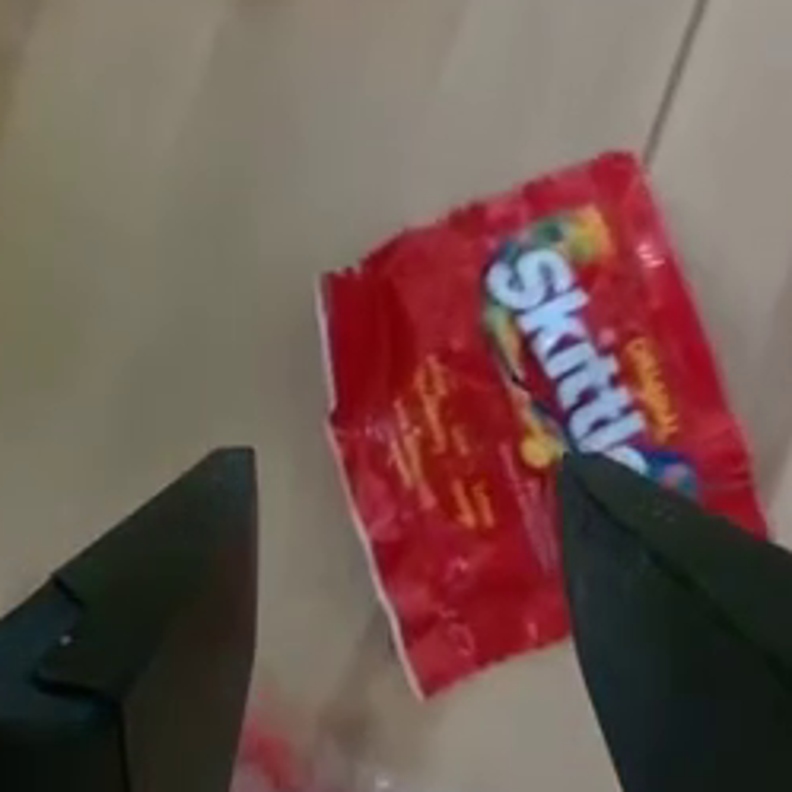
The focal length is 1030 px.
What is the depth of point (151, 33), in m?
0.200
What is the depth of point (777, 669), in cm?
6.4
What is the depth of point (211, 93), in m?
0.199
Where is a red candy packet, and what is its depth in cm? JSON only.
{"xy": [516, 351], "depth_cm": 18.9}
